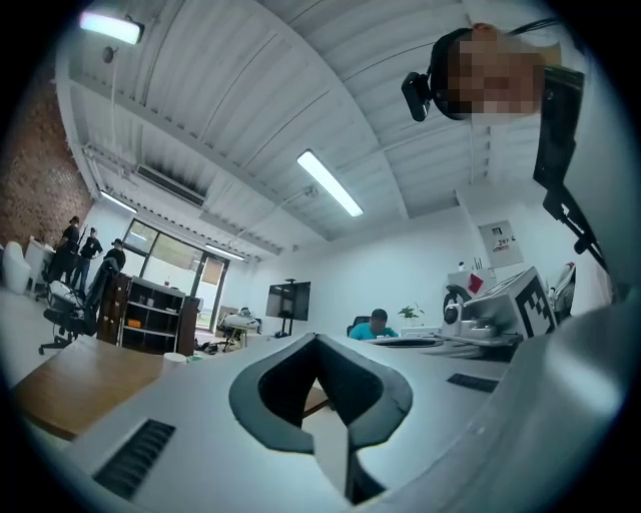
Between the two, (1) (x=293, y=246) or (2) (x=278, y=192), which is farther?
(1) (x=293, y=246)

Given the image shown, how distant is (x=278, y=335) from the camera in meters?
2.64

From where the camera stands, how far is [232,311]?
4252 mm

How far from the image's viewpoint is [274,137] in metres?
1.53

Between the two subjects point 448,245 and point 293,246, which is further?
point 293,246

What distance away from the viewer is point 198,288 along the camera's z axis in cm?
391.0

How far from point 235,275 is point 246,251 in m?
0.89

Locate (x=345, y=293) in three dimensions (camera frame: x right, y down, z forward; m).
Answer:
(0.427, 0.708, 2.580)

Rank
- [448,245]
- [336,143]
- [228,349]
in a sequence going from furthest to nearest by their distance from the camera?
[228,349]
[448,245]
[336,143]

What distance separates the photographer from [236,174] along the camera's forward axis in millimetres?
1861

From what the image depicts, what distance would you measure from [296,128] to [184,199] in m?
2.24

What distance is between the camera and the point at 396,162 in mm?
1689

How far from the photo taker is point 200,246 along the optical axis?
4126mm

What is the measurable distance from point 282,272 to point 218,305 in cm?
263.9

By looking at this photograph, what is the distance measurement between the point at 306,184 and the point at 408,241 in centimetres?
185.5

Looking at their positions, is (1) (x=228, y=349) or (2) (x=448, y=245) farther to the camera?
(1) (x=228, y=349)

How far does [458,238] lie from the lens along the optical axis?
5.911 feet

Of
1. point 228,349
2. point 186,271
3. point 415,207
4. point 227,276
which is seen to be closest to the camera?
point 415,207

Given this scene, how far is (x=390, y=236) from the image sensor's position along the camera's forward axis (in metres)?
2.50

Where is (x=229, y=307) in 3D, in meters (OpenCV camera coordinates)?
(-2.917, 1.748, 4.278)

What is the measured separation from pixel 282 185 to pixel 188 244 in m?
4.00

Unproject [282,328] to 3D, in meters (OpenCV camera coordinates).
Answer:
(-0.736, 1.471, 2.720)

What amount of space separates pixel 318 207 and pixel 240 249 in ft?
11.24
